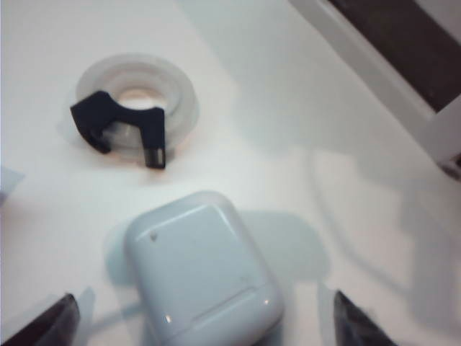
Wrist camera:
- What direction should the gripper shift laterally to get closer to the black clip located at (135, 118)?
- left
- Against the earphone case located at (202, 274), is the black clip located at (135, 118) down or up in the picture?
- up
- Does forward motion of 5 in put the gripper's fingertips on the near side of the point level with the black clip located at (135, 118)?
- nope
